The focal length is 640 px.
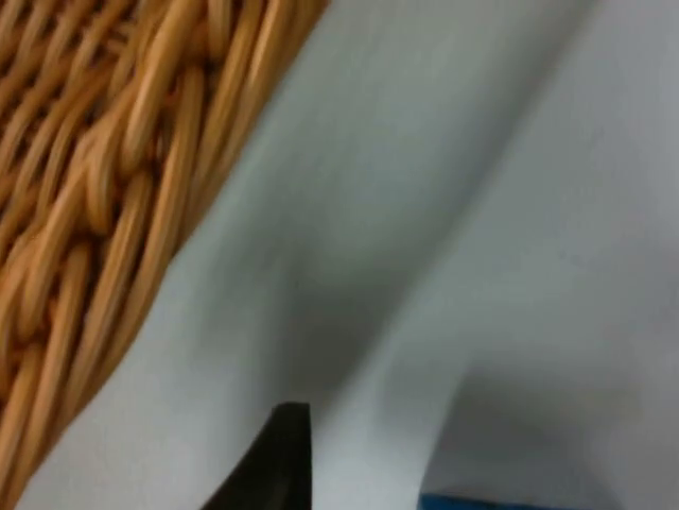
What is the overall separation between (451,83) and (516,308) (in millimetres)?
52

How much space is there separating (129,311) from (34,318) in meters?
0.011

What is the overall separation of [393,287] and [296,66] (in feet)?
0.174

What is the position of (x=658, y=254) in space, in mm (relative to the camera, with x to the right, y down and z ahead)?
(71, -4, 146)

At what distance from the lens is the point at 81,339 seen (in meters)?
0.081

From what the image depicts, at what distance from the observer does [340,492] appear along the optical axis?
0.149 meters

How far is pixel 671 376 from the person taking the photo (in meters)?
0.148

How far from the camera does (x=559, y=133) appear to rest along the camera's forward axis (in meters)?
0.144

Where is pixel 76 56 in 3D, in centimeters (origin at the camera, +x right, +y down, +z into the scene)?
(-5.2, -4.3, 13.0)

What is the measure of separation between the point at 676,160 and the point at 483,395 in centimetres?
6.7

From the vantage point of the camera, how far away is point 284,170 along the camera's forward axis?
0.144 m

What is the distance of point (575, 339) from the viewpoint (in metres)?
0.147

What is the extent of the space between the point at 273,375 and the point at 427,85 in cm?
7.3

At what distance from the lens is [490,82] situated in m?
0.143

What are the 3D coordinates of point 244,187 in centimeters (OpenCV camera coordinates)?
(-2.1, -1.9, 14.4)

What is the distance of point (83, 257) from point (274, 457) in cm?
3.9

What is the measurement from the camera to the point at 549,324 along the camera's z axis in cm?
14.7

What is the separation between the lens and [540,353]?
147mm
